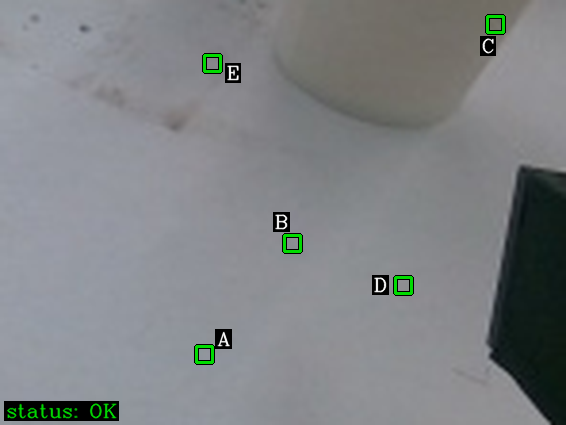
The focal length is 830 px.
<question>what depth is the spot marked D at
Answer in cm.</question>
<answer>About 18.6 centimeters.</answer>
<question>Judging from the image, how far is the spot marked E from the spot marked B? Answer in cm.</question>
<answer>About 6.8 centimeters.</answer>
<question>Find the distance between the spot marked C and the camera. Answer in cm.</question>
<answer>About 21.5 centimeters.</answer>
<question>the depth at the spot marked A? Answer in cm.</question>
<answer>About 15.6 centimeters.</answer>
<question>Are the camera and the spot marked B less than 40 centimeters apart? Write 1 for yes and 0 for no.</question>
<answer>1</answer>
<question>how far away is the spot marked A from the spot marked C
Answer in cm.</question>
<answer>About 11.3 centimeters.</answer>
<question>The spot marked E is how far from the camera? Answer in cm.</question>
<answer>About 23.0 centimeters.</answer>
